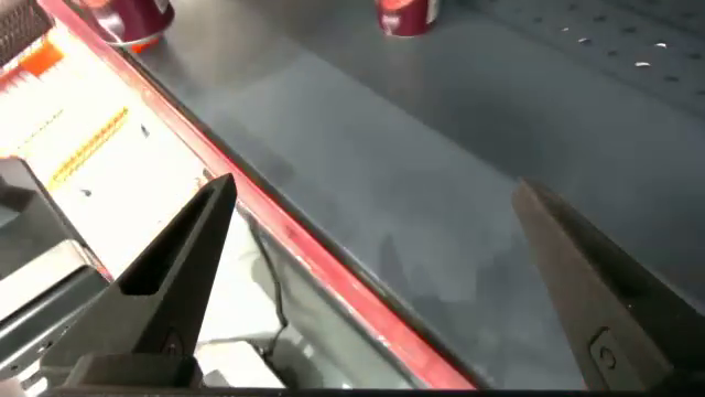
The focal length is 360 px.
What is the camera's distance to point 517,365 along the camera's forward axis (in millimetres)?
262

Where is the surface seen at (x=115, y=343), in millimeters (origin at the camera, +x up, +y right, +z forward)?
(-26, -43, 65)

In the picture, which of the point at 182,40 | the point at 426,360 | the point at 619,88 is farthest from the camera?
the point at 182,40

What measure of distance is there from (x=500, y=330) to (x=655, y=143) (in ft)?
0.73

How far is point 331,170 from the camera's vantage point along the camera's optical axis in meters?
0.35

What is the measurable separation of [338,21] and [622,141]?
33.0cm

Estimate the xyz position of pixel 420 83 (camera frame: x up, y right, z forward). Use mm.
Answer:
(125, 73, 382)

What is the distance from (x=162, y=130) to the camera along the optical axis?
1.264 feet

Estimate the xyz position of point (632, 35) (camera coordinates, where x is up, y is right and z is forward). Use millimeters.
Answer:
(168, 286, 362)

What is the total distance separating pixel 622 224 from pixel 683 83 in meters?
0.16

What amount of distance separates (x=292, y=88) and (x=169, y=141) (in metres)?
0.14

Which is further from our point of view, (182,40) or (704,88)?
(182,40)

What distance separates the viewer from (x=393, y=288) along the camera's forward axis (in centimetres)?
29.3

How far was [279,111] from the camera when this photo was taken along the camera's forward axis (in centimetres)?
38.5

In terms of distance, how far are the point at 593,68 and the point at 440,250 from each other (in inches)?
9.75

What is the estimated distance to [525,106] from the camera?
352 mm

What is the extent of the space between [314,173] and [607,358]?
0.958 feet

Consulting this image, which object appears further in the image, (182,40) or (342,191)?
(182,40)

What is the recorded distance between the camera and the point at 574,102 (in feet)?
1.14

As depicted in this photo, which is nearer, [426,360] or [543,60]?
[426,360]

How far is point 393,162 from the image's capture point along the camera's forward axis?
1.133ft

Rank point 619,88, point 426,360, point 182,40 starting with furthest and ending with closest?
point 182,40 > point 619,88 > point 426,360

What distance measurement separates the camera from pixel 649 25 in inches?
13.83
